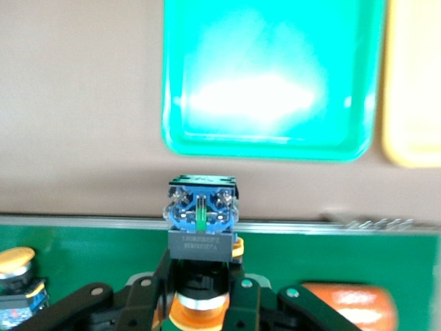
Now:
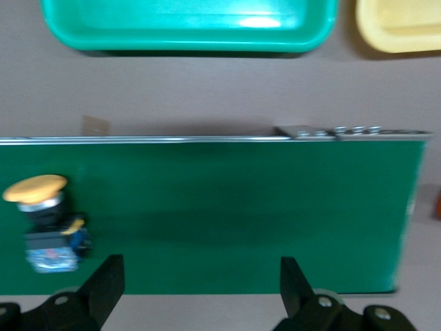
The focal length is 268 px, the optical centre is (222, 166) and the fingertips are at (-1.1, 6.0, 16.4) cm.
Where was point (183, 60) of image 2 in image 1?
[255, 164]
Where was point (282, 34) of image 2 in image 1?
[330, 149]
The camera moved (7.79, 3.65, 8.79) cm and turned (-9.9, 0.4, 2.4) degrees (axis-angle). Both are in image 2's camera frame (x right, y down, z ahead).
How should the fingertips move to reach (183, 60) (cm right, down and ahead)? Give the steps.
Match in image 1: (255, 164)
Lens distortion: small
With the camera's turn undone = (255, 164) rotated by (9.9, -0.4, -2.4) degrees = (253, 116)
Shift in x = 253 − 183 = 70 px
Pixels from centre = 253 − 222 = 31 px
Depth = (focal length × move right − pixels from centre × move ahead) / shift = (268 × 7.79 − 31 × 8.79) / 70 = (2087.72 − 272.49) / 70 = 1815.23 / 70 = 25.9 cm
Right of the camera = (x − centre x) × depth / focal length = (183 − 222) × 25.9 / 268 = -3.8 cm
Down from the camera = (y − centre y) × depth / focal length = (60 − 166) × 25.9 / 268 = -10.2 cm
From the fingertips = (right, down, depth) − fingertips = (-3.8, -10.2, 25.9) − (-1.1, 6.0, 16.4) = (-2.7, -16.2, 9.5) cm
Would closing now pinch that exact spot? no
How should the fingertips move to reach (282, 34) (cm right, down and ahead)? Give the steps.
Match in image 1: (330, 149)
Lens distortion: small
With the camera's turn undone = (330, 149) rotated by (9.9, -0.4, -2.4) degrees = (329, 97)
Shift in y = 97 − 34 = 63 px
Pixels from centre = 97 − 166 = -69 px
Depth = (focal length × move down − pixels from centre × move ahead) / shift = (268 × 3.65 − (-69) × 8.79) / 63 = (978.2 − (-606.51)) / 63 = 1584.71 / 63 = 25.2 cm
Right of the camera ≈ 5.7 cm
Down from the camera ≈ -12.5 cm
From the fingertips = (right, down, depth) − fingertips = (5.7, -12.5, 25.2) − (-1.1, 6.0, 16.4) = (6.8, -18.5, 8.8) cm
Would closing now pinch that exact spot? no
